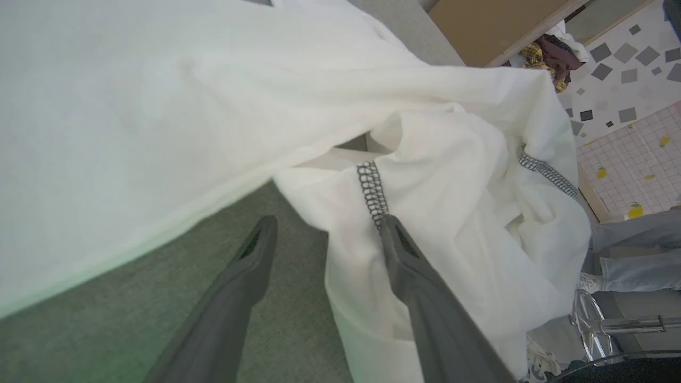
How far apart are point (418, 26) and point (309, 364) in real space, point to point?
47.2 cm.
is point (403, 14) further away than 76 cm from cam
Write 1 for yes and 0 for no.
0
Estimate depth: point (497, 30).
73.3 cm.
